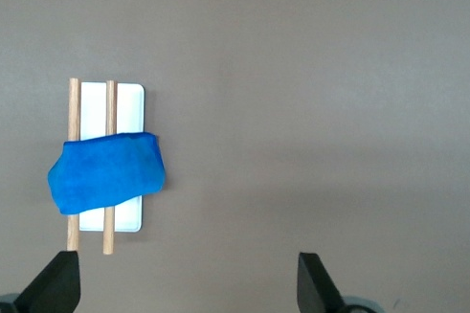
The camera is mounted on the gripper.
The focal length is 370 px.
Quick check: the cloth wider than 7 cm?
Yep

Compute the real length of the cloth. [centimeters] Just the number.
16.0

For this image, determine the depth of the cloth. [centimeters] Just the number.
49.1

